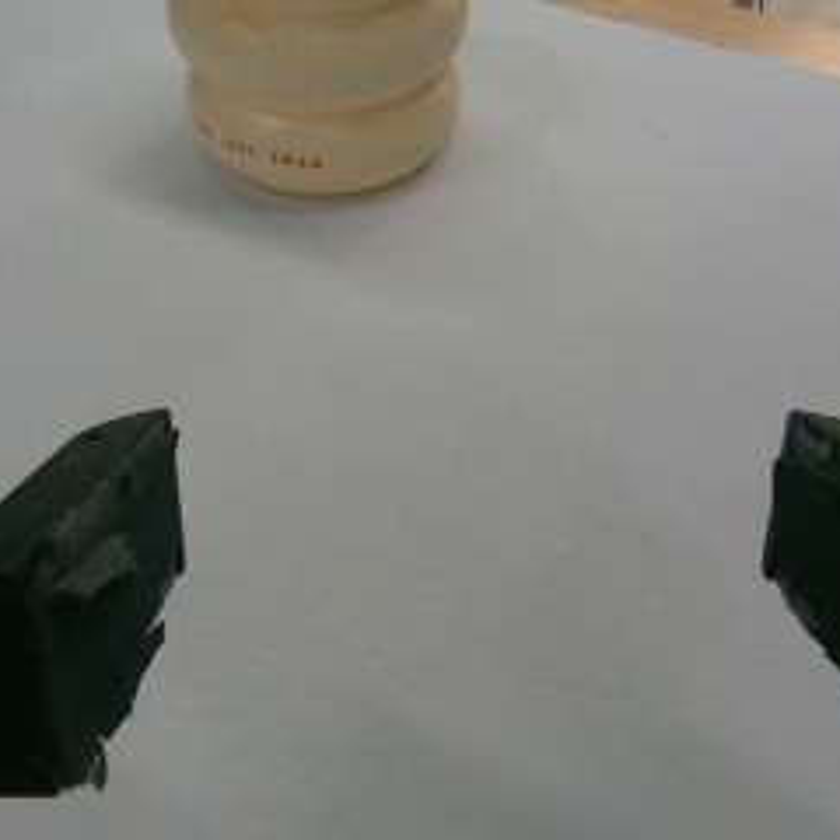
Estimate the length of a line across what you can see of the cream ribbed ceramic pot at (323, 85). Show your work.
True size ≈ 9.3 cm
Edge pixels: (190, 98), (456, 98)
Size in the image = 456 − 190 = 266 px
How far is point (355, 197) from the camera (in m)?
0.277
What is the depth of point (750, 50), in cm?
39.0
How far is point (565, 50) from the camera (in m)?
0.343
